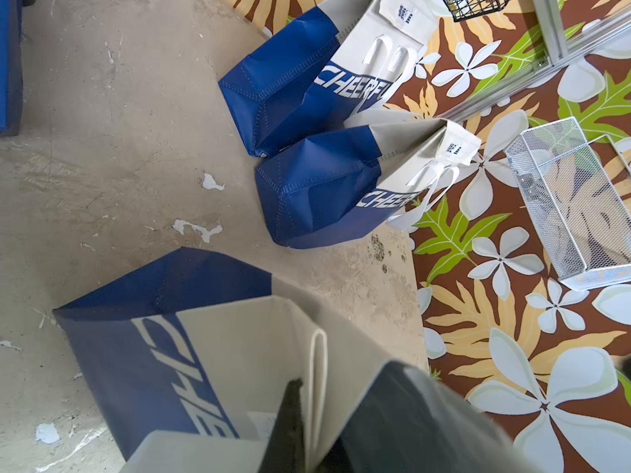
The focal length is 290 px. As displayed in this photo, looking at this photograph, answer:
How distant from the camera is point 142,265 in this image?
0.295 meters

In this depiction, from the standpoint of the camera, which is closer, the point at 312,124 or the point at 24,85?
the point at 24,85

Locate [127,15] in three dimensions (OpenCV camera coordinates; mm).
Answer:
(-237, -261, 355)

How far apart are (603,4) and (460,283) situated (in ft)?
1.909

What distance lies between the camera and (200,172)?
14.57 inches

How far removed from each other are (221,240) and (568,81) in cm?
80.2

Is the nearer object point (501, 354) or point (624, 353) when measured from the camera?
point (624, 353)

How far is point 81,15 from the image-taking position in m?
0.315

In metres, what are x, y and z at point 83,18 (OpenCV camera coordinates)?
(-0.262, -0.230, 0.315)

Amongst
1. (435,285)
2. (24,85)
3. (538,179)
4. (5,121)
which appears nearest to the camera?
(5,121)

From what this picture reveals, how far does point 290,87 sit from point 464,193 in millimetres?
563

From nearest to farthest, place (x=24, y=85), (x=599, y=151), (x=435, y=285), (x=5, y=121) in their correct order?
1. (x=5, y=121)
2. (x=24, y=85)
3. (x=599, y=151)
4. (x=435, y=285)

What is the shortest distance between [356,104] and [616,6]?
601mm

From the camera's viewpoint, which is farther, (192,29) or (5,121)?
(192,29)

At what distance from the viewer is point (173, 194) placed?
1.106 feet

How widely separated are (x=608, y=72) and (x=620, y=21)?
0.087 metres

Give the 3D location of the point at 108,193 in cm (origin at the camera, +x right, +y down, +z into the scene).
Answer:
(-21.3, -4.1, 28.8)

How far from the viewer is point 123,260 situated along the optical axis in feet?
0.929

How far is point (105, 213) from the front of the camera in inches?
11.11

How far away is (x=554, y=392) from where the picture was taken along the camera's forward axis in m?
0.546

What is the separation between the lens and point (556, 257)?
49.4 cm

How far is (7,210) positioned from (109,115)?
13.4 cm

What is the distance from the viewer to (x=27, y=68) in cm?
26.7
